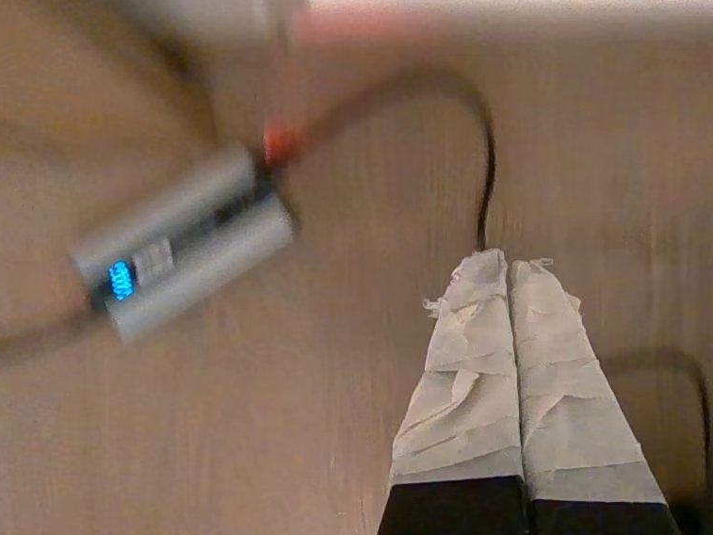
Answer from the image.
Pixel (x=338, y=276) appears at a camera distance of 74 cm.
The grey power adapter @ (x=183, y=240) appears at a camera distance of 70 cm.
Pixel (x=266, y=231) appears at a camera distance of 69 cm.
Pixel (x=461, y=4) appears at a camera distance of 69 cm.
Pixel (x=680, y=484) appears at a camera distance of 70 cm.
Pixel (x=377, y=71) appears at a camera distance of 74 cm.
